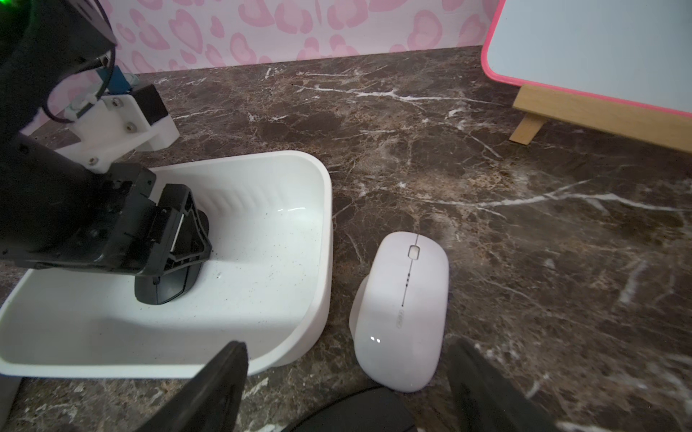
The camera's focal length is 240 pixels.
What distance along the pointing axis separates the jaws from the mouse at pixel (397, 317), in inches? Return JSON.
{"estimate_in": 2.1}
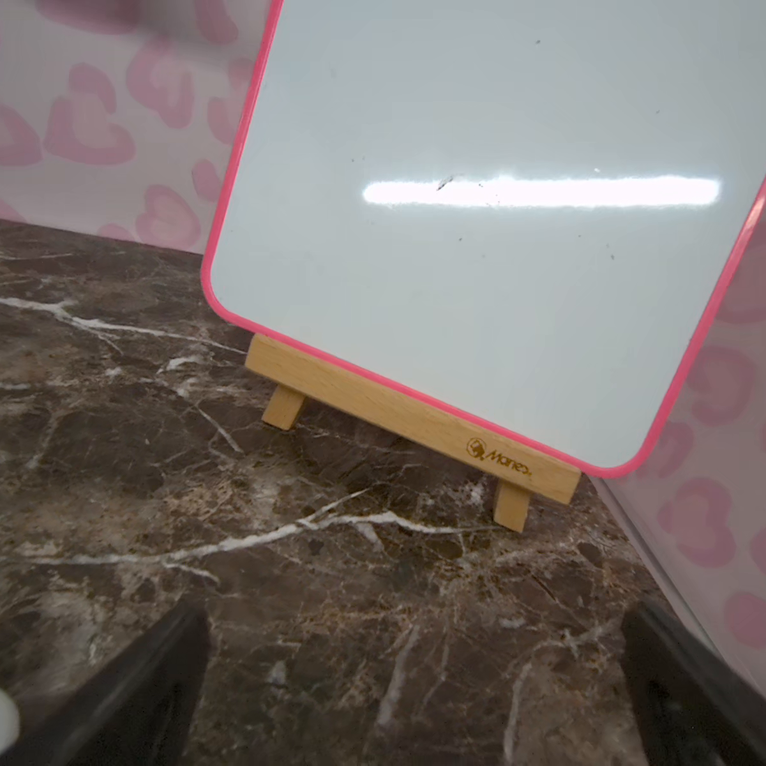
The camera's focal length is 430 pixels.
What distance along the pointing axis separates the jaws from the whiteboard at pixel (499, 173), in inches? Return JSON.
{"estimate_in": 7.6}
